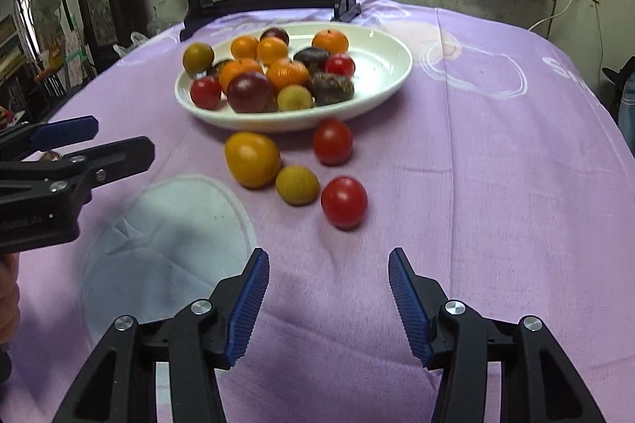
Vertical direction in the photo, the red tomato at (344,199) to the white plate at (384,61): up.
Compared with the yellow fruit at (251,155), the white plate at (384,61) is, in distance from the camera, farther.
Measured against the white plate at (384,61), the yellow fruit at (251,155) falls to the left in the image.
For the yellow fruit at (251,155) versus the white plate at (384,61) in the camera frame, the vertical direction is down.
